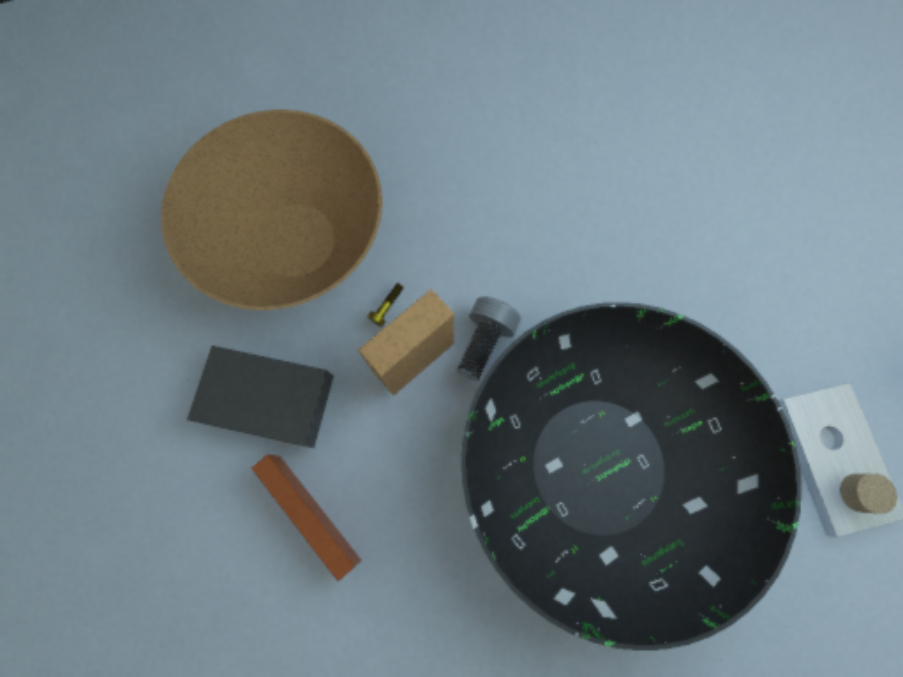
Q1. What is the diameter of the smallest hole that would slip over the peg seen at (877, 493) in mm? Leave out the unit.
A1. 27

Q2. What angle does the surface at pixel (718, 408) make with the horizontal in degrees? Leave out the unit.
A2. 53

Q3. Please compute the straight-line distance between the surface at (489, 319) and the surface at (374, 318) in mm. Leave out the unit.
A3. 89

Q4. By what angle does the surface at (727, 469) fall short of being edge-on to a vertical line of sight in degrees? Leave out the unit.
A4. 42

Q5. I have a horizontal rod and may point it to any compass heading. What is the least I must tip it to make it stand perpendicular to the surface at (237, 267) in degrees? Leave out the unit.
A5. 40

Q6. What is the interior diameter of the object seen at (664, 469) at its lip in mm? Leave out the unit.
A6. 202

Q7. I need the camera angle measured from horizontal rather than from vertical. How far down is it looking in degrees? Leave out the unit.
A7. 76

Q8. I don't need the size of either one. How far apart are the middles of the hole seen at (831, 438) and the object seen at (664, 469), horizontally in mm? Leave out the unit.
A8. 173

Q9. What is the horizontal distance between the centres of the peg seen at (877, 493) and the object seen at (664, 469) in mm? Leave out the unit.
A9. 186

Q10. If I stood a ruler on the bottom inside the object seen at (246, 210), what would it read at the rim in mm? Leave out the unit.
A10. 60

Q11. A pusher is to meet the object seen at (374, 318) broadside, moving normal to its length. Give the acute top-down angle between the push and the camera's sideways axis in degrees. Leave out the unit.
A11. 33

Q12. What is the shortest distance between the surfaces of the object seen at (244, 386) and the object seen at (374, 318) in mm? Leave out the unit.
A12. 52

